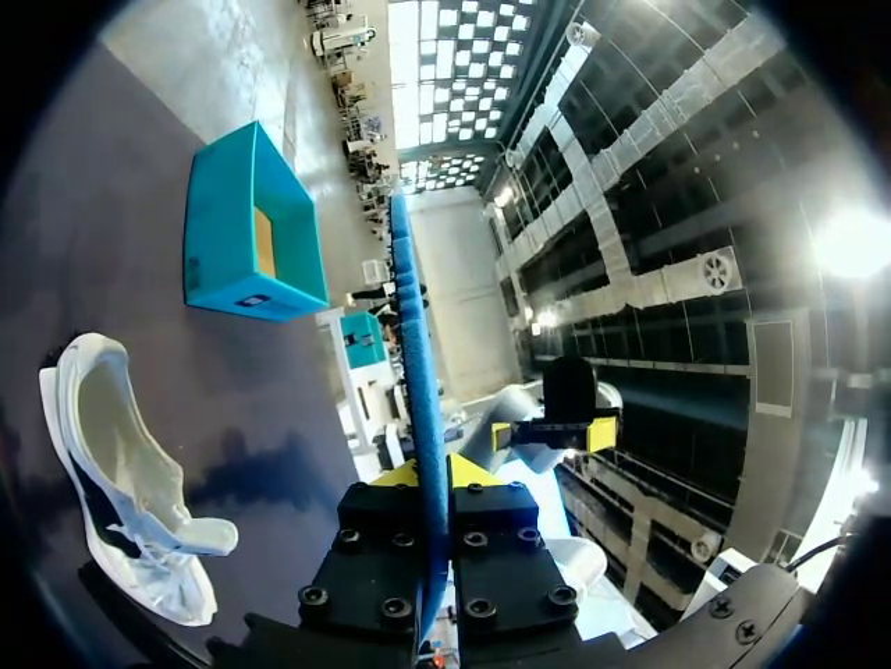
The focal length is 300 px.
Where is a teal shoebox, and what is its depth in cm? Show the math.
Location: (364, 337)
Edges: (358, 314), (368, 366)
Size in pixels = sqrt((368 - 358)^2 + (366 - 314)^2) = 53 px
Real size: about 28.2 cm
Distance = focal length * real size / size in pixels = 300 * 28.2 / 53 = 159.6 cm
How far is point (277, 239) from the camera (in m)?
0.67
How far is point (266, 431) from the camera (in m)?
0.48
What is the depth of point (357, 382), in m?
1.55
